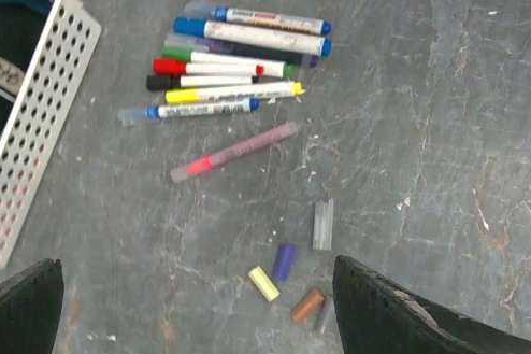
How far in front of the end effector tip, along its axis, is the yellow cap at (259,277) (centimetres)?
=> Around 13 cm forward.
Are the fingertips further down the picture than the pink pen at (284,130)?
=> Yes.
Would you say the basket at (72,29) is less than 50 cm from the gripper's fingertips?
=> Yes.
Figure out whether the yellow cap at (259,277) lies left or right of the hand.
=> Should be right.
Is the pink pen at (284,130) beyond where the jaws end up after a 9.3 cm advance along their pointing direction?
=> Yes.
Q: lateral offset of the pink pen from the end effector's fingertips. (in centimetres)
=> 7 cm right to line up with the pink pen.
